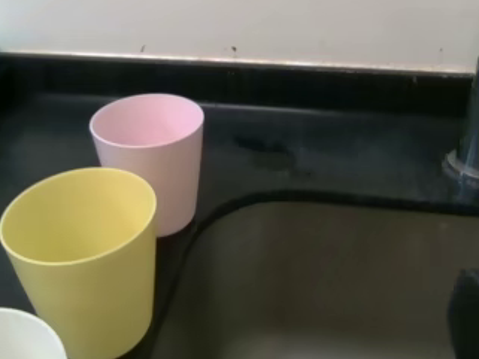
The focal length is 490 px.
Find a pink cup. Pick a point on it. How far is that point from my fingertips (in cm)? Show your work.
Where the fingertips would meet: pixel (214, 283), depth ≈ 9.7 cm
Pink cup: pixel (146, 127), depth ≈ 36.5 cm
Ahead = object depth - fingertip depth = 36.5 - 9.7 = 26.8 cm
Right of the fingertips ≈ -4.9 cm
Down from the fingertips ≈ -2.2 cm
Straight-line distance = √(ahead² + right² + down²) = √(26.8² + (-4.9)² + (-2.2)²) = 27.3 cm
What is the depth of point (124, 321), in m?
0.252
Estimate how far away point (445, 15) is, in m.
0.461
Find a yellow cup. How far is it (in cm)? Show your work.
Location: (76, 233)
Opposite edges: (56, 177), (139, 340)
Size in the image = √((139 - 56)² + (340 - 177)²) = 183 px
True size ≈ 10.1 cm
Depth = focal length × true size / size in the image = 490 × 10.1 / 183 = 27.0 cm
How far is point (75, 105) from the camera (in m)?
0.548
